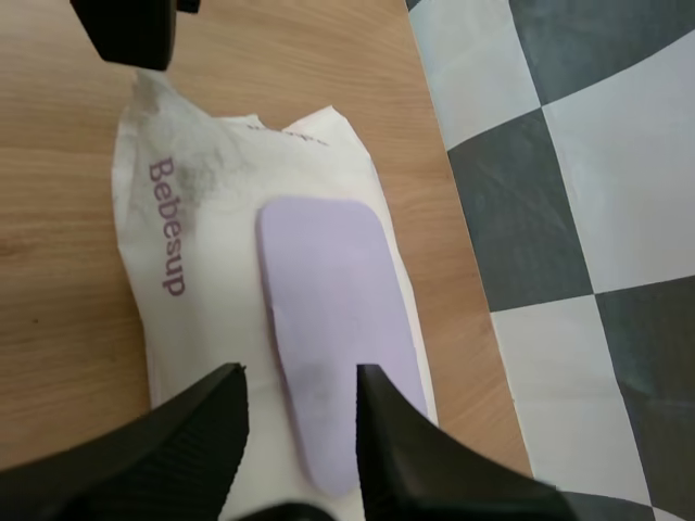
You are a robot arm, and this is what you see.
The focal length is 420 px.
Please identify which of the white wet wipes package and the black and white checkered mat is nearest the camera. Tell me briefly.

The white wet wipes package is closer to the camera.

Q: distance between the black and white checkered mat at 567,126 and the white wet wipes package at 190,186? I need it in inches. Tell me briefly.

approx 11.9 in

